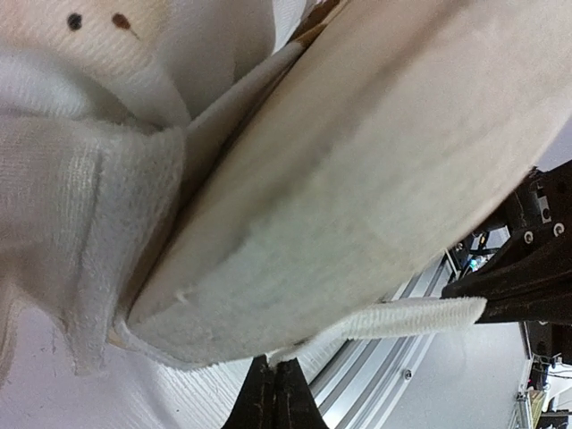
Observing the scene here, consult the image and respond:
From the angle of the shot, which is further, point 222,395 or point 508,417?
point 508,417

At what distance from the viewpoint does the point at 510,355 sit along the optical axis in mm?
442

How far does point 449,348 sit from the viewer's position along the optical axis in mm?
316

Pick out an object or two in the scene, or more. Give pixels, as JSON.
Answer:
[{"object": "white tie", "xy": [411, 317]}]

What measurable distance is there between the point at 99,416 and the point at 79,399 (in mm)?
16

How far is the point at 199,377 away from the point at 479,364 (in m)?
0.422

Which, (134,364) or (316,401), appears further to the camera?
(316,401)

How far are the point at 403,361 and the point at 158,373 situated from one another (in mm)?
231

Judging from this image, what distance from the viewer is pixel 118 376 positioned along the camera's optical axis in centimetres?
14.9

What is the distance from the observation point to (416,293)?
1.018ft

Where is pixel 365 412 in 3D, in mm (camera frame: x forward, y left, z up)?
(224, -78, -181)

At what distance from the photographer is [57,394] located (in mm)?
124

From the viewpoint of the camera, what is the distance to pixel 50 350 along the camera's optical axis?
0.429 ft

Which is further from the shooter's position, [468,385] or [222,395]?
[468,385]

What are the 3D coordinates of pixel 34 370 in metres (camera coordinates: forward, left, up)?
(0.121, 0.142, -0.094)

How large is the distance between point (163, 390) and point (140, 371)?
0.062 feet

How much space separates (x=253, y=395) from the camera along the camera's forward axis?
0.221ft

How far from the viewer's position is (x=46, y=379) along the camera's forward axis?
12.3 cm
